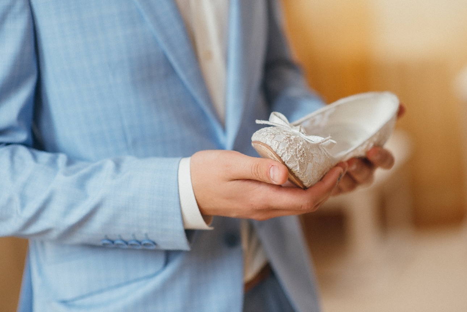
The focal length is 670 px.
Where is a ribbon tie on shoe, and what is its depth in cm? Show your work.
Pixel: (296, 129)
Opposite edges: (257, 120), (333, 145)
Apparent span = sqrt((333 - 257)^2 + (145 - 120)^2) = 80 px
Physical span: about 10.2 cm
Distance from the camera = focal length * physical span / apparent span = 670 * 10.2 / 80 = 85.4 cm
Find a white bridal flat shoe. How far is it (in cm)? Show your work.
Pixel: (327, 135)
Opposite edges: (261, 156), (398, 107)
Apparent span = sqrt((398 - 261)^2 + (156 - 107)^2) = 145 px
Physical span: about 20.1 cm
Distance from the camera = focal length * physical span / apparent span = 670 * 20.1 / 145 = 92.9 cm
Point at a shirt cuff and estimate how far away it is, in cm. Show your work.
Pixel: (190, 200)
Opposite edges: (180, 161), (198, 229)
Apparent span = sqrt((198 - 180)^2 + (229 - 161)^2) = 70 px
Physical span: about 8.9 cm
Distance from the camera = focal length * physical span / apparent span = 670 * 8.9 / 70 = 85.2 cm
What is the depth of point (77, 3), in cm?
86.2
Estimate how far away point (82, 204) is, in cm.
84.7
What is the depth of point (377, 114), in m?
1.00
